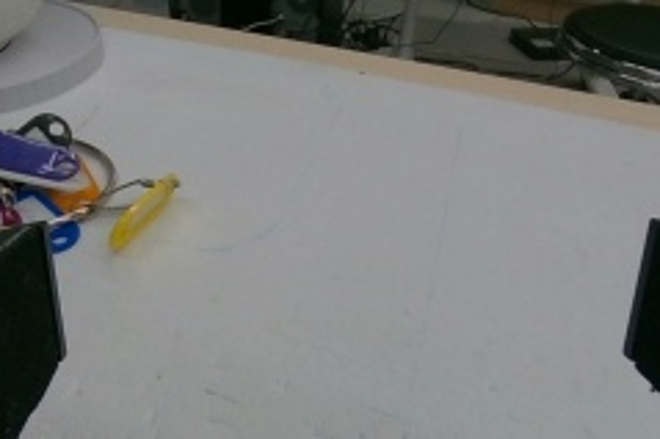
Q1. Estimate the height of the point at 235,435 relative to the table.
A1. Around 0.000m

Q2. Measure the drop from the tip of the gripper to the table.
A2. Around 0.096m

